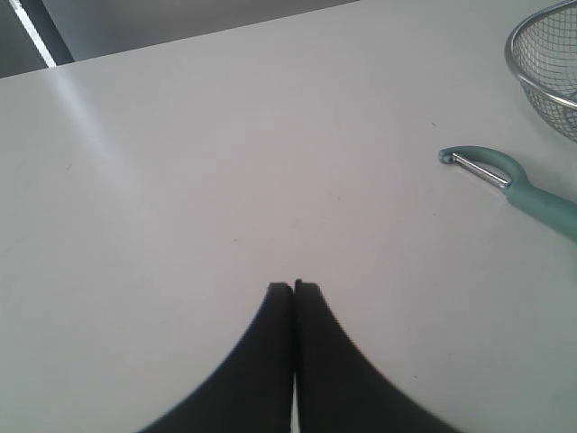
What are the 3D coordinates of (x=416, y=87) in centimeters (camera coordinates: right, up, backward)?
(13.5, 11.3, -46.4)

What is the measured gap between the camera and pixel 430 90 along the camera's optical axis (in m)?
0.46

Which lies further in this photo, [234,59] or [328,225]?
[234,59]

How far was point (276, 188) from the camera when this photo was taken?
1.237 ft

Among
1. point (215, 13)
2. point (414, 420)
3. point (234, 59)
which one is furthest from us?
point (215, 13)

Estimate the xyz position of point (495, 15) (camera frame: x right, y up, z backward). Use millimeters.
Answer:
(264, 228, -567)

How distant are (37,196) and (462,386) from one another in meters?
0.40

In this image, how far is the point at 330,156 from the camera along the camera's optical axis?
1.311ft

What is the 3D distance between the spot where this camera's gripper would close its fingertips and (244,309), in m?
0.17

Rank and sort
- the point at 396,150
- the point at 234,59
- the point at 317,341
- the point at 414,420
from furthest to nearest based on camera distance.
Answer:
the point at 234,59 → the point at 396,150 → the point at 317,341 → the point at 414,420

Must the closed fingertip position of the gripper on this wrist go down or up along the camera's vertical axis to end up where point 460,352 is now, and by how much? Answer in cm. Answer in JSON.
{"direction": "down", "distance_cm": 5.1}

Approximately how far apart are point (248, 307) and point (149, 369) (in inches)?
2.68

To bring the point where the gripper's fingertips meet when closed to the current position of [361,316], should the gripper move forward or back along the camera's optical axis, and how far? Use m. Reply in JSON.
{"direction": "forward", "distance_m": 0.147}

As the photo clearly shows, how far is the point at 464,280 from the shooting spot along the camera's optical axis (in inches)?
10.78

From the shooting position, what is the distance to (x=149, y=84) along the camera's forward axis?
1.989ft

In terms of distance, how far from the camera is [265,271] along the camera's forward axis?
30.8 cm

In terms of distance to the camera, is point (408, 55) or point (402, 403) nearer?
point (402, 403)

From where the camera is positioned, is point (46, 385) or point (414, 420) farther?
point (46, 385)

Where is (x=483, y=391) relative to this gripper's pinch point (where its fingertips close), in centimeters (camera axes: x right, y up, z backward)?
(9.6, -6.5, -10.2)

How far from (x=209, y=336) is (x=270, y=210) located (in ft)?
0.38

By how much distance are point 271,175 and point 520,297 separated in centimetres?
21.4

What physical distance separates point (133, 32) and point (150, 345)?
940 millimetres

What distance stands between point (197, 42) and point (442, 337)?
1.969 feet

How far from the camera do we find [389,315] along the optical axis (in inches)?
10.40

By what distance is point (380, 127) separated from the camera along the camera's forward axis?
1.379ft

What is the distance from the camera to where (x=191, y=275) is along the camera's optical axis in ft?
1.04

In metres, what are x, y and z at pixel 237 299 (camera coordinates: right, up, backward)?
(-0.033, -0.068, -0.293)
